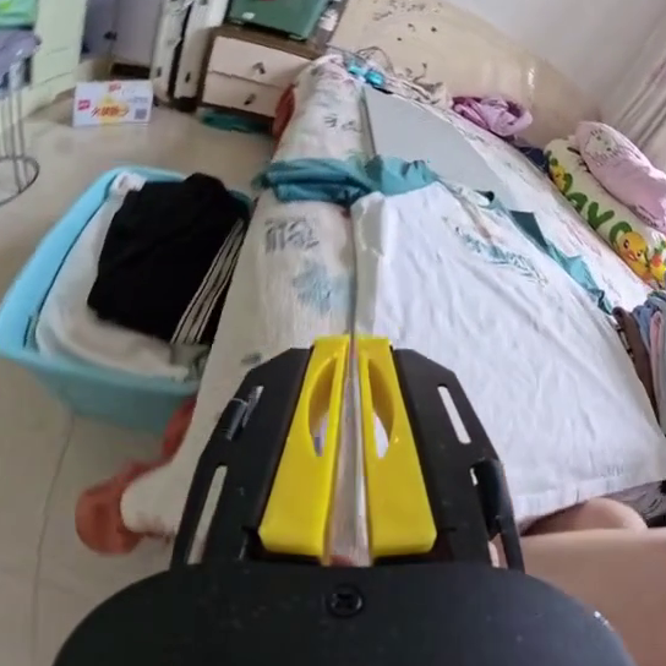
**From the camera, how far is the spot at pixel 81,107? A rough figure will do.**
Around 111 cm

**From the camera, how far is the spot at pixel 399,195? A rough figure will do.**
Around 53 cm

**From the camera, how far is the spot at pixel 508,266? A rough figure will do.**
Around 51 cm

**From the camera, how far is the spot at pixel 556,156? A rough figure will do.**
Around 151 cm

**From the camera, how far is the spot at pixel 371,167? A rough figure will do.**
Around 59 cm

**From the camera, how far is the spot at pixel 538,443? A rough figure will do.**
Around 29 cm

